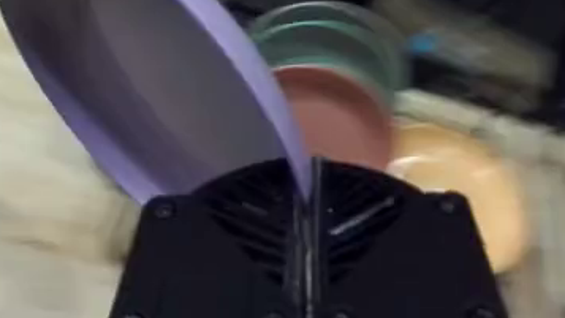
### Distance of the point at (x=537, y=119) from the lens?
(1) 200.1cm (2) 373.3cm
(1)

### Estimate depth: the point at (x=375, y=71).
(1) 87.2cm (2) 139.5cm (3) 54.5cm (4) 34.0cm
(3)

### What distance is the point at (x=132, y=149) from the camera at?
(1) 26.2cm (2) 13.9cm
(1)

### In this picture, how far from the camera is the point at (x=439, y=228)?
(1) 2.8cm (2) 15.6cm (3) 4.9cm (4) 8.8cm
(2)

### Report the depth value at the point at (x=160, y=78).
(1) 46.6cm (2) 22.9cm
(2)

